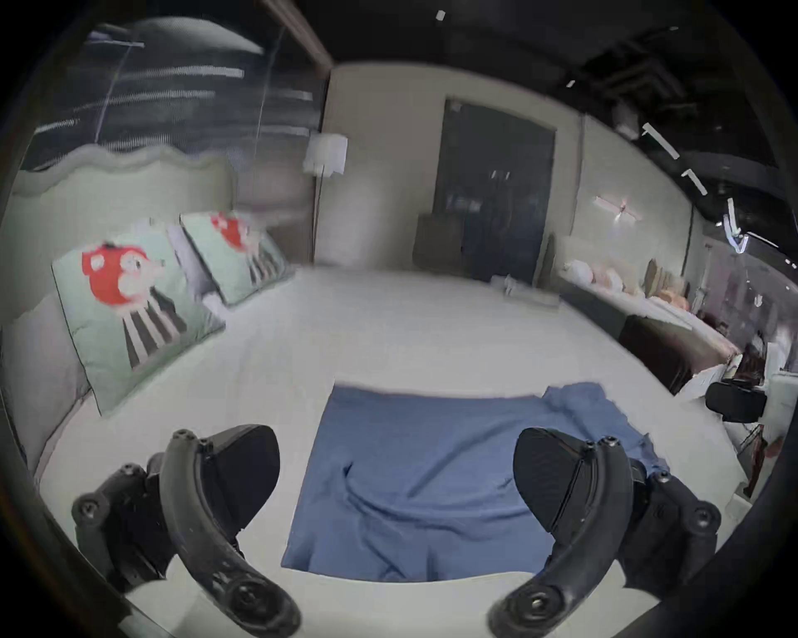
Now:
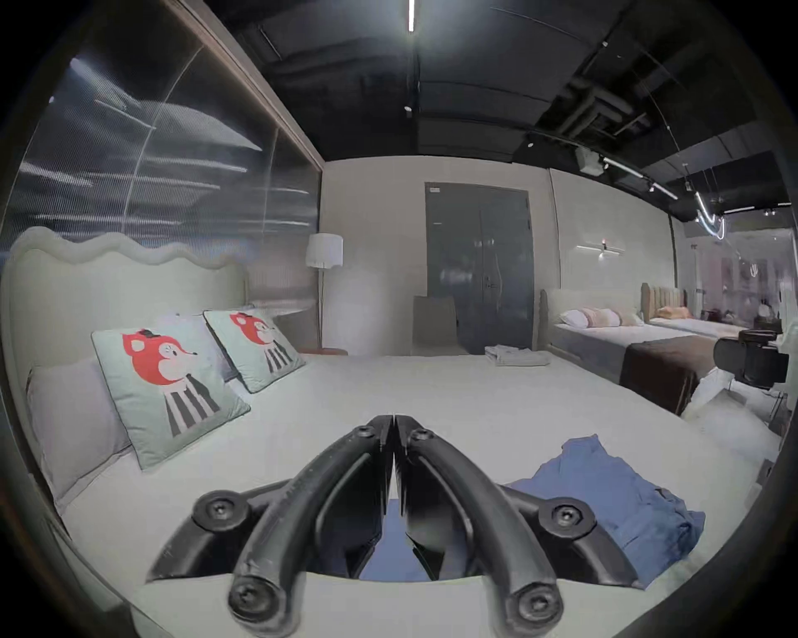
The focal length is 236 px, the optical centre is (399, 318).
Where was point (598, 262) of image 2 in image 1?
[613, 222]
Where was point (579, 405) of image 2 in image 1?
[592, 361]
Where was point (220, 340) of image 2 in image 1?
[196, 248]
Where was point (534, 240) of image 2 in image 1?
[553, 181]
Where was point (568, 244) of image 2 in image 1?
[587, 194]
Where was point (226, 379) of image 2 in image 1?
[199, 293]
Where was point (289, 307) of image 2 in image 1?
[281, 216]
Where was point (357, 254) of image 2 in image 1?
[361, 163]
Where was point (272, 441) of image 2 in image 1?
[245, 365]
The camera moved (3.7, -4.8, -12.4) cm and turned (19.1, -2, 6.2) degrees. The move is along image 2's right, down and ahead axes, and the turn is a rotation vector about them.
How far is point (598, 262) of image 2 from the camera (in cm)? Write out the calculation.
In image 1: (613, 222)
Lens distortion: too large to triangulate
Depth ~ 270.4 cm
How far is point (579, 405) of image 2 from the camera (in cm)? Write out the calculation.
In image 1: (592, 361)
Lens distortion: too large to triangulate
Depth ~ 60.5 cm
